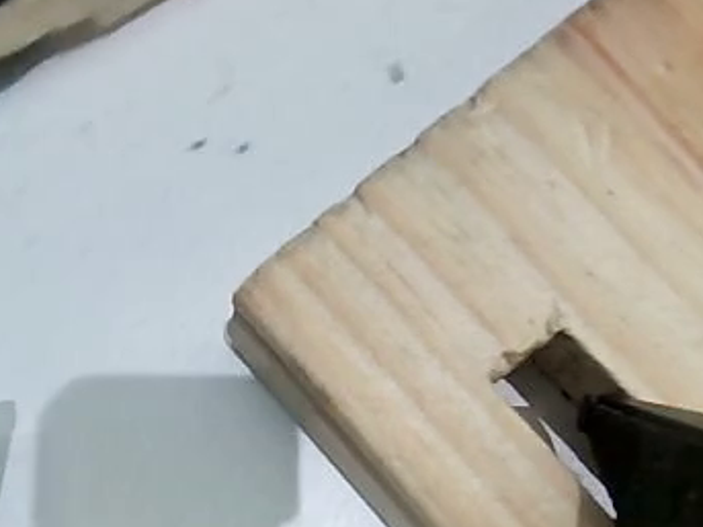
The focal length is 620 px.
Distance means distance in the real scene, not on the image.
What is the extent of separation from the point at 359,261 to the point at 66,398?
0.185ft

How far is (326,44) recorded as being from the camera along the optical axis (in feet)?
0.449

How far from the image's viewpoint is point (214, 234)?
118mm

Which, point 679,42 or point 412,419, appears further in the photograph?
point 679,42

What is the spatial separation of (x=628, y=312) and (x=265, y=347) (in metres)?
0.056

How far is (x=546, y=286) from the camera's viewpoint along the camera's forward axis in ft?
0.328

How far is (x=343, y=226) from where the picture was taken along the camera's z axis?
98 mm

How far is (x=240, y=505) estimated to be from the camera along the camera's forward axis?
0.329ft

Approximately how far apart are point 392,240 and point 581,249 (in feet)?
0.098

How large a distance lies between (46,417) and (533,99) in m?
0.099

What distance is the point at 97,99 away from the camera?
0.408 ft

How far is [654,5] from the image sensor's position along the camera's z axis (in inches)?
4.89

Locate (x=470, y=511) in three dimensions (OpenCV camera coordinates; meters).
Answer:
(0.017, 0.035, 0.085)

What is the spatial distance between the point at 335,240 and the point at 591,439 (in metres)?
0.051

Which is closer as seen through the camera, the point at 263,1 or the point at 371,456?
the point at 371,456

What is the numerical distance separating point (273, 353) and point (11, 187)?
0.063 m

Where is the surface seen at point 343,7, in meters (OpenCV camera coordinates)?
(-0.002, -0.052, 0.141)

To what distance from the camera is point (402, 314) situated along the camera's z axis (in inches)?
3.70

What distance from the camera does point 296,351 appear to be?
90 millimetres

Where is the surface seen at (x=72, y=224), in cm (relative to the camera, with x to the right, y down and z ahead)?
(-5.2, -0.7, 11.4)
